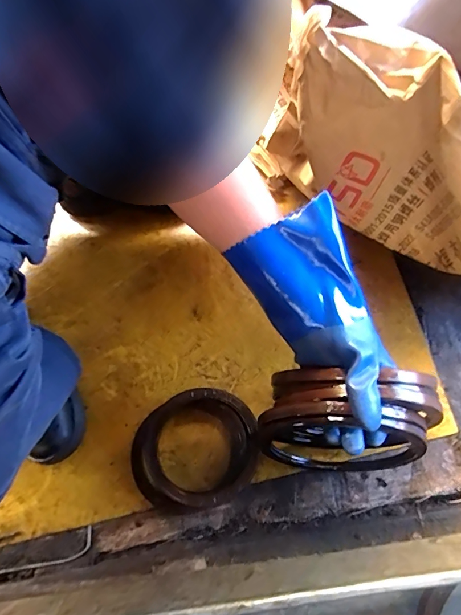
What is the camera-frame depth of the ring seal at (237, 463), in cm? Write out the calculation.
Edge pixels: (131, 450), (258, 450)
Real span across the line of sight ≈ 16.9 cm
Span in pixels = 258 − 131 = 127 px
Focal length ≈ 410 px
Depth = focal length × real span / span in pixels = 410 × 16.9 / 127 = 54.6 cm
